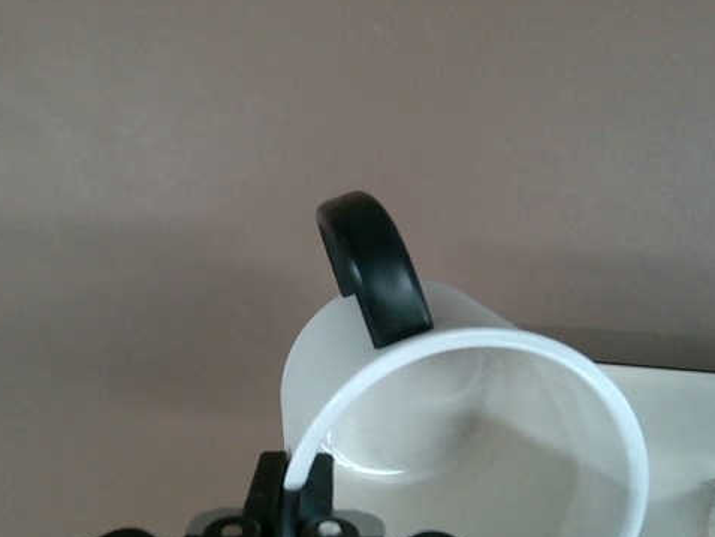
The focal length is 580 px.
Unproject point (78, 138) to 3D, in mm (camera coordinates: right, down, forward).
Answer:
(-199, -93, 405)

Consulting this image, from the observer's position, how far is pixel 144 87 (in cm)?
40.0

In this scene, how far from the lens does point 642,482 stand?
0.16m

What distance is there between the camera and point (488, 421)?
22.2 cm

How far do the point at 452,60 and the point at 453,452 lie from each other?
266 millimetres

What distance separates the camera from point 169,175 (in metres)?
0.41

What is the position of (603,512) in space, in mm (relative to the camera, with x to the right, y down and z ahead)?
(71, 70, 167)

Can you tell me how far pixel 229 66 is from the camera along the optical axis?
0.40 m

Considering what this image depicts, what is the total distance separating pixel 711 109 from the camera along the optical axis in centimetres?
38.6

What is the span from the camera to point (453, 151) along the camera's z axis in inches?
15.58

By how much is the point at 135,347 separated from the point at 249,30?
23.9cm

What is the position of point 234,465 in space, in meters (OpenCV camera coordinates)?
(-0.093, 0.148, 0.425)

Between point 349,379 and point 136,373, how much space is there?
1.073ft

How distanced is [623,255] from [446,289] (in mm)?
258

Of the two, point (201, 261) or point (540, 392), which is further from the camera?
point (201, 261)

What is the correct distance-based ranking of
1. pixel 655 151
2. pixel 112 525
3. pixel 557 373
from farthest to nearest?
pixel 112 525 > pixel 655 151 > pixel 557 373

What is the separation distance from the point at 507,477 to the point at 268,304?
0.24 metres

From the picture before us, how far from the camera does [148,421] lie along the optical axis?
0.42 meters

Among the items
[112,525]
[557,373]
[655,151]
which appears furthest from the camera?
[112,525]

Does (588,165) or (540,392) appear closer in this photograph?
(540,392)

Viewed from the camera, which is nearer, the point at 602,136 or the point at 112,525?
the point at 602,136

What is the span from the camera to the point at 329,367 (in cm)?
15.8

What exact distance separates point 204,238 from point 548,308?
245 mm
